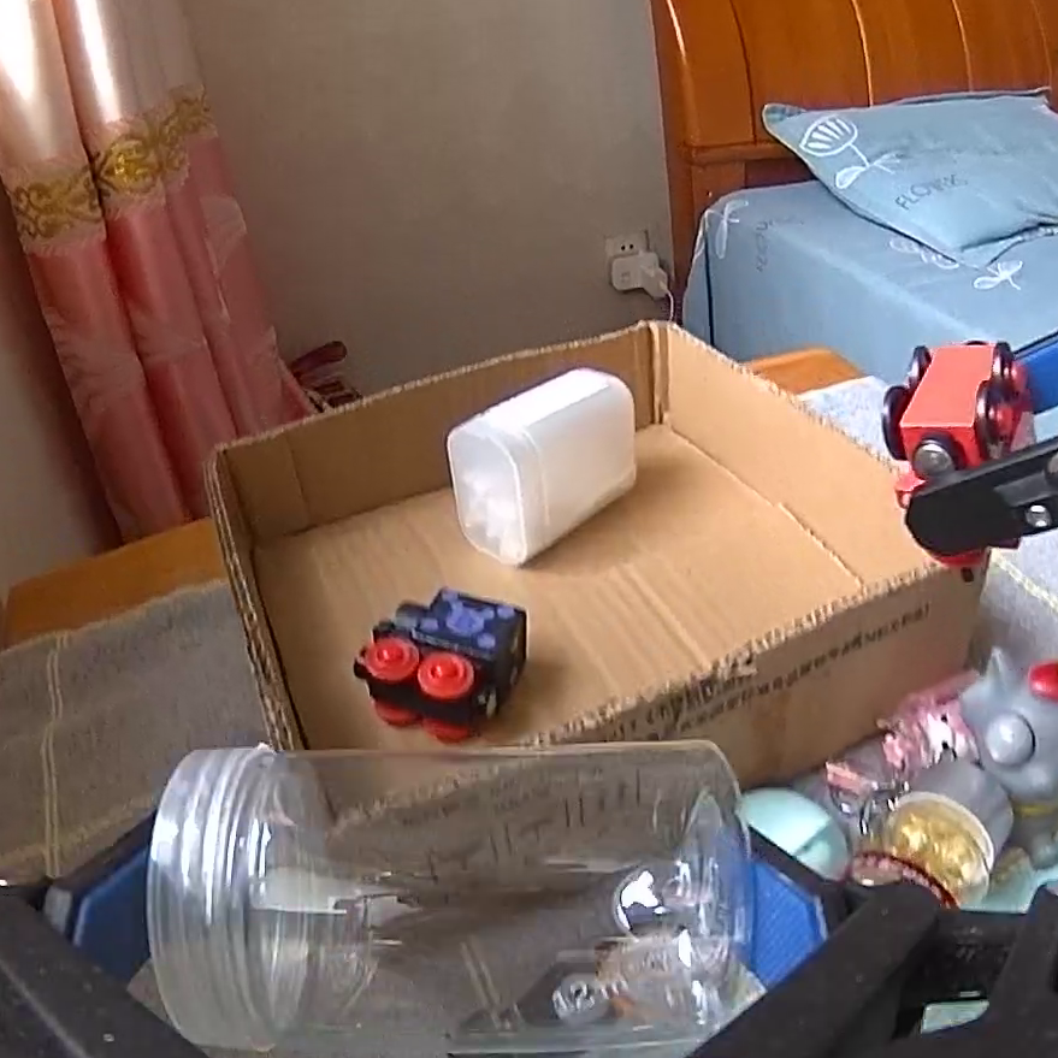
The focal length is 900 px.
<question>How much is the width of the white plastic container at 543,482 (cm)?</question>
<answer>6.5</answer>
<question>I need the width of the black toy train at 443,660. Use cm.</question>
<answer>5.4</answer>
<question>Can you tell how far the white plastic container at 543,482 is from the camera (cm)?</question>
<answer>38.6</answer>
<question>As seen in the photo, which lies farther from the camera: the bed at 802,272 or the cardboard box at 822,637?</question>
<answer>bed</answer>
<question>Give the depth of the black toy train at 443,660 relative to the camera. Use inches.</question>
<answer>12.4</answer>
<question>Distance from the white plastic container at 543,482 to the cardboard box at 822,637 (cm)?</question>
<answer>16.1</answer>
